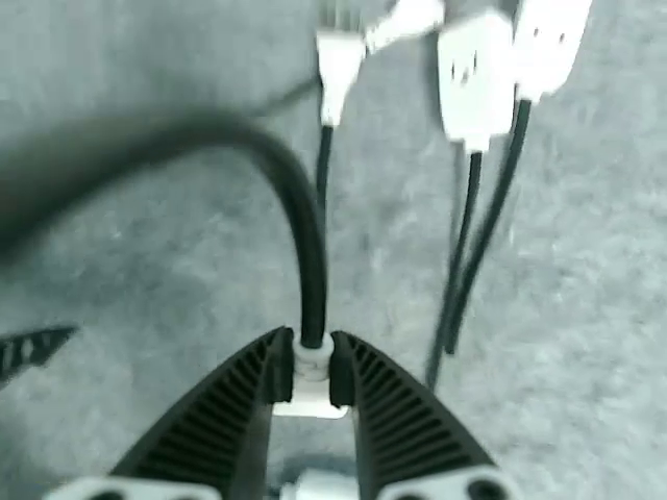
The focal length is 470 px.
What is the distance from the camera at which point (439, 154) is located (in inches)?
9.24

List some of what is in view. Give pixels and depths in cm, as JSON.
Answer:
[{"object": "white plug", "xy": [304, 386], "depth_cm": 12.2}]

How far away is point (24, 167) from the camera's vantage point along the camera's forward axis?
0.842 feet

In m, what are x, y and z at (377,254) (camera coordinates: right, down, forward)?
(0.016, 0.002, 0.235)

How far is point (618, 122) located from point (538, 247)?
7.1 centimetres

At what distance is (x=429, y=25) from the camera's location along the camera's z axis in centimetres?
23.6

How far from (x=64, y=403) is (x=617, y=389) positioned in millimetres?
280

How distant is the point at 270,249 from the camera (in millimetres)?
241

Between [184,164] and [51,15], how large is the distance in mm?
115

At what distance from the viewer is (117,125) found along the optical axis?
0.252 metres

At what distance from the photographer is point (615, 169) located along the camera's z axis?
0.744 feet

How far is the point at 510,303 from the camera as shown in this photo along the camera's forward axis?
0.228m

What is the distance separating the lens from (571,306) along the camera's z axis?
0.741 ft

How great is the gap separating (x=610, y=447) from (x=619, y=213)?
0.364 ft

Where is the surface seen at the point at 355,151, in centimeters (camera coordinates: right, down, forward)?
(0.5, -5.1, 23.9)
